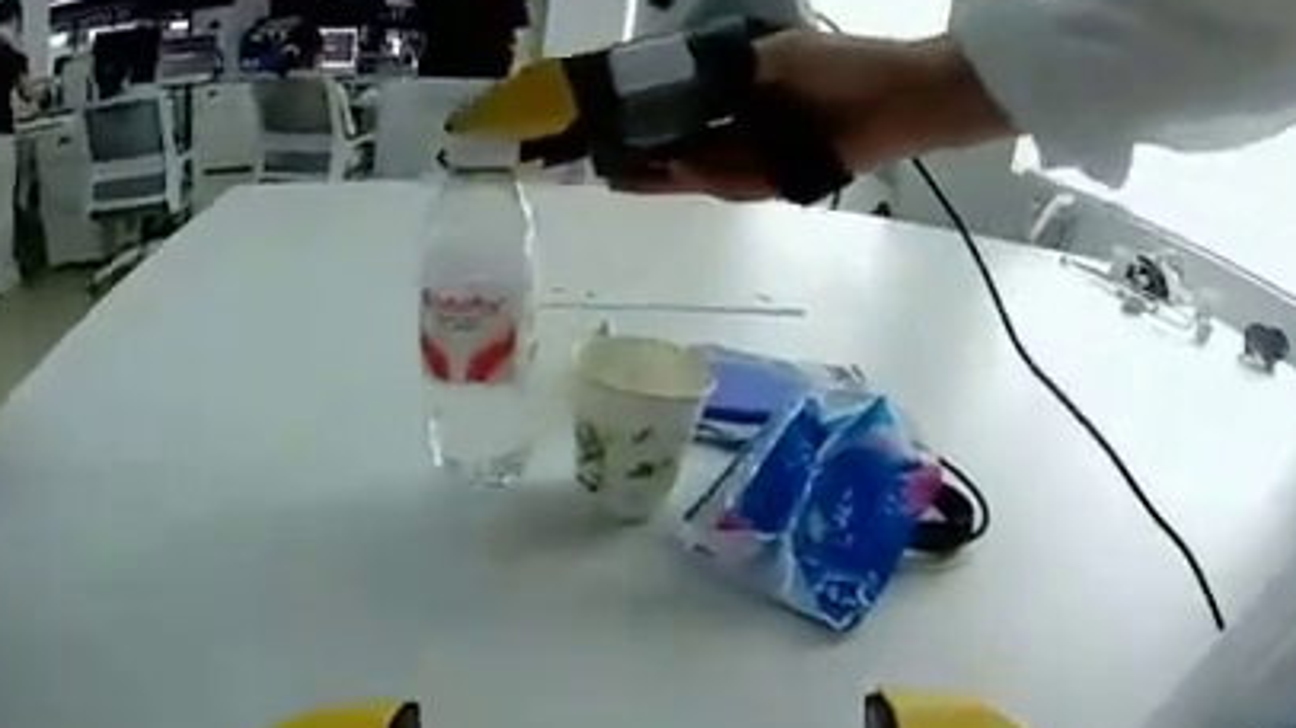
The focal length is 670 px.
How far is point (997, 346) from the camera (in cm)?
72.5
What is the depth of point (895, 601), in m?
0.324
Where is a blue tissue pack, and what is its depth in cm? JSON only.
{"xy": [809, 518], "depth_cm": 33.2}
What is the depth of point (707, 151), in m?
0.300
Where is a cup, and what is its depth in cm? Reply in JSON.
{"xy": [633, 429], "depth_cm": 32.5}
